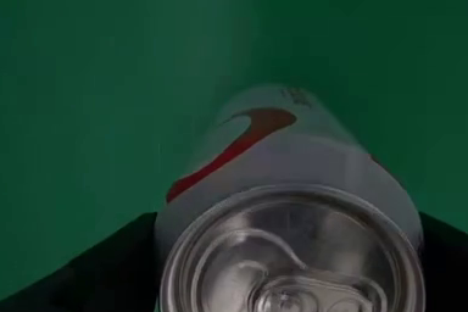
Prompt: Please state the horizontal and vertical adjustment that aligns the gripper's axis with the can. I need it in meters.
Response: right by 0.001, then up by 0.015

